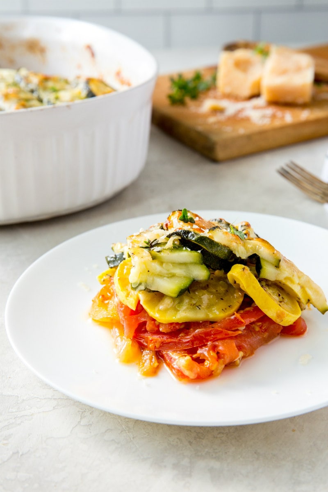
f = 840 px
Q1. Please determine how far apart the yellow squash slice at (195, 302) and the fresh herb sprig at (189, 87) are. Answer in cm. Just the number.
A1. 34

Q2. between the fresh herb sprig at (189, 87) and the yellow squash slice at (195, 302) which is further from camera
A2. fresh herb sprig

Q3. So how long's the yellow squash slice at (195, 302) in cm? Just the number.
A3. 5

